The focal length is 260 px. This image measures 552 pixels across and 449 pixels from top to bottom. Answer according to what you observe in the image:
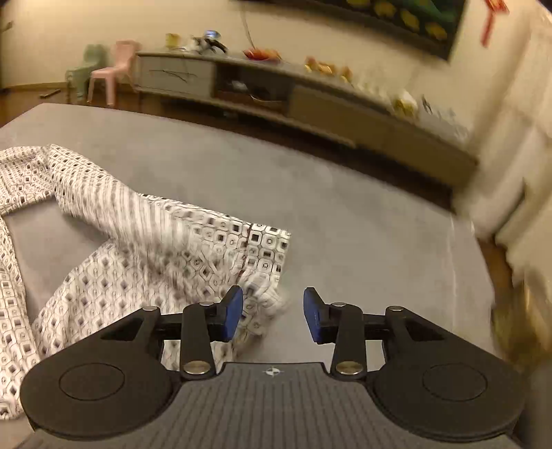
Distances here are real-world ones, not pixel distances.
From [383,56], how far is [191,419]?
1.72m

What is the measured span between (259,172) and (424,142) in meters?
1.18

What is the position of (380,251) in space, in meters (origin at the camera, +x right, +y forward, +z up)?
(0.139, 0.323, -0.024)

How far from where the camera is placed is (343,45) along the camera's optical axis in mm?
1222

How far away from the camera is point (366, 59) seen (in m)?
1.24

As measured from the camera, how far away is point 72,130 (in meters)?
0.45

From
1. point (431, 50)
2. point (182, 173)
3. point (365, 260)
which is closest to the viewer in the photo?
point (365, 260)

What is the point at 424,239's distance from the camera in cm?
36.2

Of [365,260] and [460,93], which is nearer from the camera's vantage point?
[365,260]

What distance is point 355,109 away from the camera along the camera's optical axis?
46.75 inches

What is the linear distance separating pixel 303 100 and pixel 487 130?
1.16 meters

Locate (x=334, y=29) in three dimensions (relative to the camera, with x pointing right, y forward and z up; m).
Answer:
(0.354, 1.167, 1.212)

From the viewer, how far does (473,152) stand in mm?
1136

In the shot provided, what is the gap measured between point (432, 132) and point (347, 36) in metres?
0.76

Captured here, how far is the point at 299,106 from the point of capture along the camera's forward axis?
1.26 meters

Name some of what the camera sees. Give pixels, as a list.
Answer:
- garment (155,249)

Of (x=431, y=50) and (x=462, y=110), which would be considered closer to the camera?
(x=431, y=50)

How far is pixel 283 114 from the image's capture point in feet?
4.47
